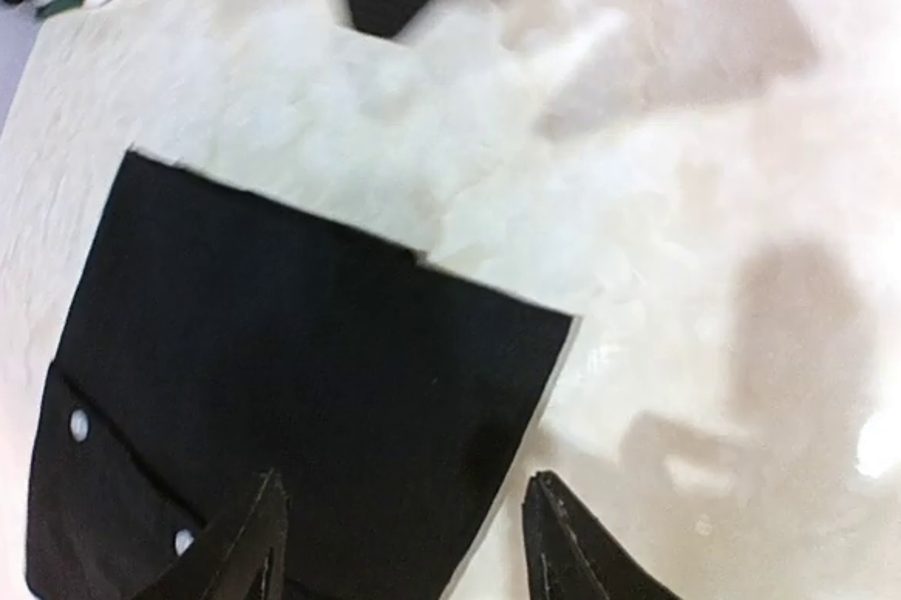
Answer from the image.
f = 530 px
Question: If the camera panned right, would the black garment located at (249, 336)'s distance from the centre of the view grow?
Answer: yes

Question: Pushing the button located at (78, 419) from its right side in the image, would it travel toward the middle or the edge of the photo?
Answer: the edge

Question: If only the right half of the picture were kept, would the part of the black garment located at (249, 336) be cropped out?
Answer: yes

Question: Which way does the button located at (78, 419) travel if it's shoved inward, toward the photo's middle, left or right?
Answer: right

